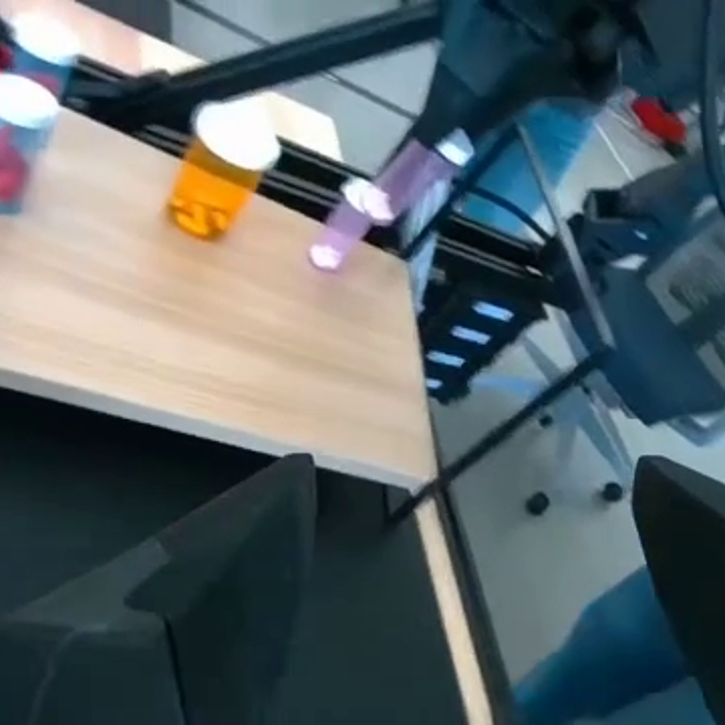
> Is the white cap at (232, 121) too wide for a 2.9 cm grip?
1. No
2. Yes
2
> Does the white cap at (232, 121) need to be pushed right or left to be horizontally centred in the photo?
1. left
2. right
2
